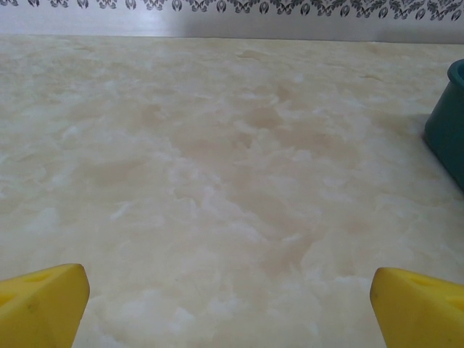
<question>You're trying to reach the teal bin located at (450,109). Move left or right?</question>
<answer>right</answer>
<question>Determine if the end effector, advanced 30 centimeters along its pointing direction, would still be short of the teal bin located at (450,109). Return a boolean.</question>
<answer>false</answer>
